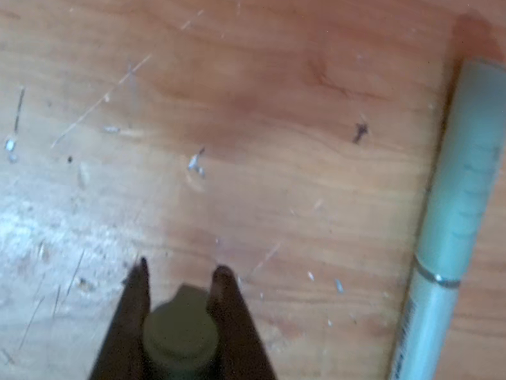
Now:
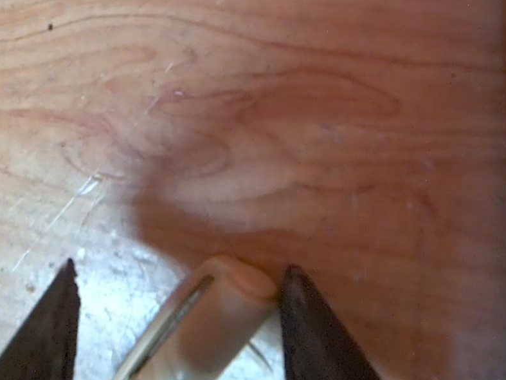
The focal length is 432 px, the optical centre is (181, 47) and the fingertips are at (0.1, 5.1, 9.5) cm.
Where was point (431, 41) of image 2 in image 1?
[156, 233]
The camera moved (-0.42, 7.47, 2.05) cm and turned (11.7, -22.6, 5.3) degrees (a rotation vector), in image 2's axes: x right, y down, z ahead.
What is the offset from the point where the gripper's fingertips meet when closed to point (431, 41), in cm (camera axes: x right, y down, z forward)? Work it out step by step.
In image 1: (156, 233)
Lens distortion: small
With the camera's turn undone = (156, 233) rotated by (-11.7, 22.6, -5.3) degrees = (367, 362)
Parallax in y = 362 - 41 = 321 px
Pixels from centre = 362 - 47 = 315 px
Depth = (focal length * move down - pixels from centre * move ahead) / parallax = (432 * 7.47 - 315 * 2.05) / 321 = (3227.04 - 645.75) / 321 = 2581.29 / 321 = 8.0 cm
Right of the camera = (x - centre x) * depth / focal length = (431 - 181) * 8.0 / 432 = 4.6 cm
Down from the camera = (y - centre y) * depth / focal length = (41 - 47) * 8.0 / 432 = -0.1 cm
From the fingertips = (right, down, depth) - fingertips = (4.6, -0.1, 8.0) - (0.1, 5.1, 9.5) = (4.5, -5.2, -1.5) cm
Between the fingers? no
